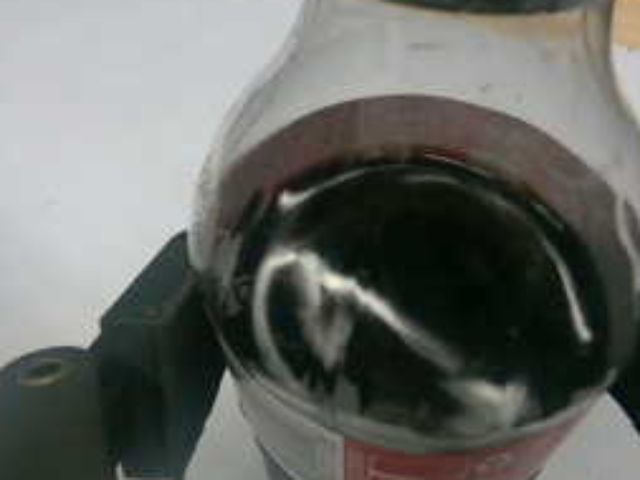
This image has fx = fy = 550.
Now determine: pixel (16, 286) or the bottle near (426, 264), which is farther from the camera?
Pixel (16, 286).

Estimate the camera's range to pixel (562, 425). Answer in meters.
0.067 m.

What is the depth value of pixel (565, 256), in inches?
2.5 in.

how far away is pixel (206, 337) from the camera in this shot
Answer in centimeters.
8.5 cm.

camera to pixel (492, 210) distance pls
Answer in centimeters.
6.2 cm.

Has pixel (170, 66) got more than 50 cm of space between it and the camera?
No.

